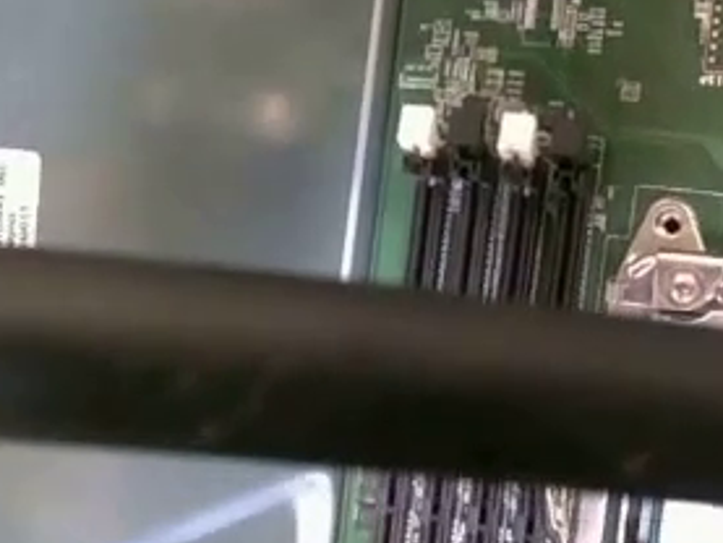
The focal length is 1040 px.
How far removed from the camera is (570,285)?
0.670ft

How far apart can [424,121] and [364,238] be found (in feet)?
0.10

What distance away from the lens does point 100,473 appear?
0.495 feet

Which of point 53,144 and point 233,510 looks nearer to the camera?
point 53,144

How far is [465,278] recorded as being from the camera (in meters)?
0.21

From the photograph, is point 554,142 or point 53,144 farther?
point 554,142

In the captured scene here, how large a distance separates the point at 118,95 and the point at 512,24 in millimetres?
98

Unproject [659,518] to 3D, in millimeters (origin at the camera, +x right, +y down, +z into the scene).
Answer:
(58, 48, 193)

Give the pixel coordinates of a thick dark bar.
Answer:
[411,372]

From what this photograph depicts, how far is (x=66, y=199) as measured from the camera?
0.14 metres

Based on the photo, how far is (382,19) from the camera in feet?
0.72

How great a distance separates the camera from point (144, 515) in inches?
6.46

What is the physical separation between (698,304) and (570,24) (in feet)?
0.20

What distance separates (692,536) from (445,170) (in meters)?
0.09

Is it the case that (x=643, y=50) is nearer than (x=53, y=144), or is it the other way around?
(x=53, y=144)

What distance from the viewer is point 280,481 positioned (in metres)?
0.21

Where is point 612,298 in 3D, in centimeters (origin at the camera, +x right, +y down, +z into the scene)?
(5.0, 0.5, 20.0)

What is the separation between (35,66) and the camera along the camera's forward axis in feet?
0.42
